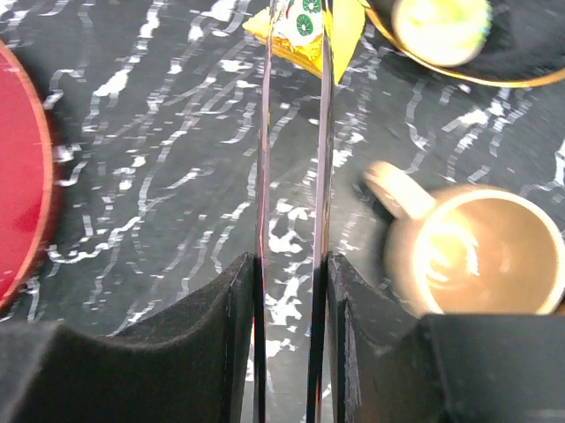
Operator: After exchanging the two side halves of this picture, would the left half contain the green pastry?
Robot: yes
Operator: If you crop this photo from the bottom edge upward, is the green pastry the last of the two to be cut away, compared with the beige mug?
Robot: yes
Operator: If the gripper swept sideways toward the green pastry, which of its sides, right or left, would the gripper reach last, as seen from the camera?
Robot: right
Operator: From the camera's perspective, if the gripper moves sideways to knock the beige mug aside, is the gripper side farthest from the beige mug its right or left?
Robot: left
